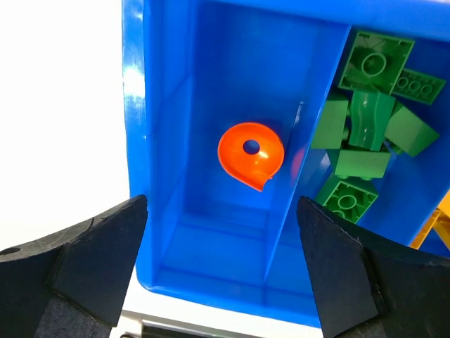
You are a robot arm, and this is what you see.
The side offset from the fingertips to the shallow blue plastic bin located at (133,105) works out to 0.039 meters to the left.
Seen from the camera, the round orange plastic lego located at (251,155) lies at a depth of 0.207 meters.
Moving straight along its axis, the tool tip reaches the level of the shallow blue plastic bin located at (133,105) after 0.020 meters.
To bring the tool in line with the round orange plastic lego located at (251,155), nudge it right.
